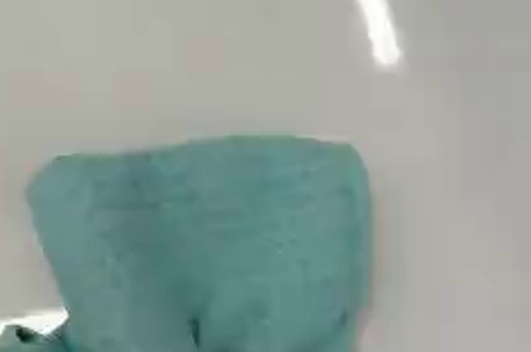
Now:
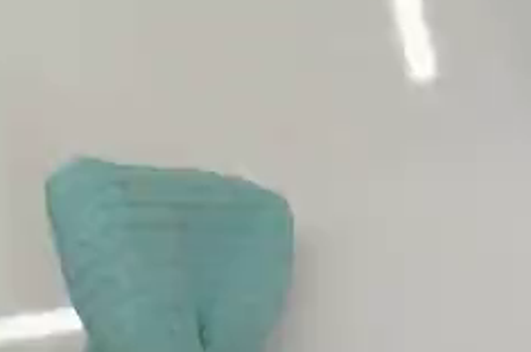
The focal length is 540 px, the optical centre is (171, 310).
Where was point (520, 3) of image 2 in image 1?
[506, 191]
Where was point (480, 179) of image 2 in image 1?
out of view
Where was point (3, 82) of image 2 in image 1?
out of view
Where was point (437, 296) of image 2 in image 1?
out of view
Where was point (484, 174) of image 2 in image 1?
out of view
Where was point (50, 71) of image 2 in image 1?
out of view
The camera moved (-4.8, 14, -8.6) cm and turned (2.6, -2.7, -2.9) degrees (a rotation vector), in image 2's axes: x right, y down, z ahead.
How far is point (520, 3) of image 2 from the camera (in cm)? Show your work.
Match in image 1: (506, 191)
Lens distortion: too large to triangulate
Estimated depth ≈ 29.6 cm
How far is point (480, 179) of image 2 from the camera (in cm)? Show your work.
Match in image 1: out of view, so can't triangulate
Estimated depth ≈ 27.5 cm
